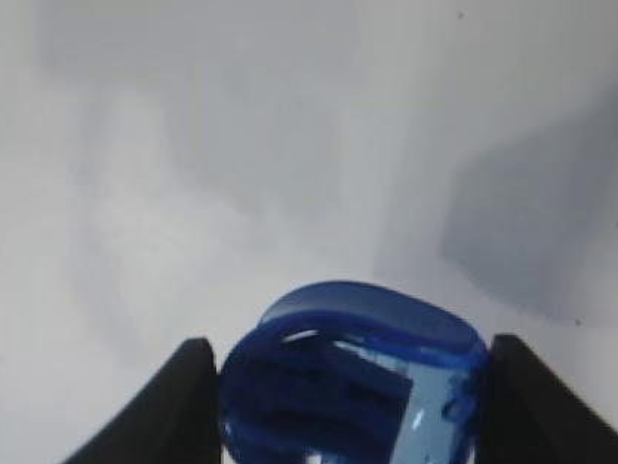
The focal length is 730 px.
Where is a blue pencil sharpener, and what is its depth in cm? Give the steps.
Position in the image: (347, 399)
Opposite edges: (232, 353), (469, 455)
Span in pixels = sqrt((469 - 232)**2 + (455 - 353)**2) = 258 px
Real span ~ 3.9 cm
Distance = focal length * real span / span in pixels = 730 * 3.9 / 258 = 11.0 cm
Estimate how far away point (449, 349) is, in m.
0.108
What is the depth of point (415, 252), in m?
0.164
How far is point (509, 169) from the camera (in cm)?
15.6
